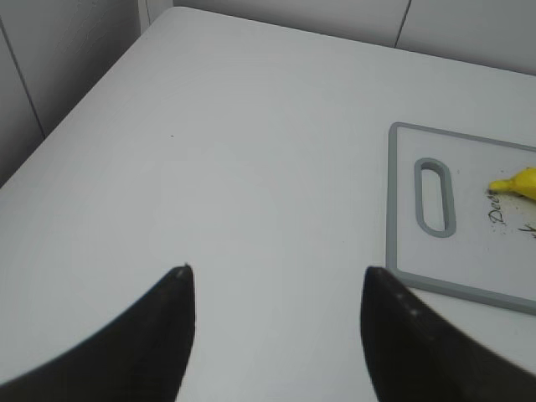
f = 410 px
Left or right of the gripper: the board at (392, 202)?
right

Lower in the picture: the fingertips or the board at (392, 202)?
the fingertips

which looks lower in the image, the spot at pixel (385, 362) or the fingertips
the spot at pixel (385, 362)

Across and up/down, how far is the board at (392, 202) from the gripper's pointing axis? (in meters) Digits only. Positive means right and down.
0.127, 0.096

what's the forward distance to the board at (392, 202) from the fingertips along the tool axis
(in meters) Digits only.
0.309

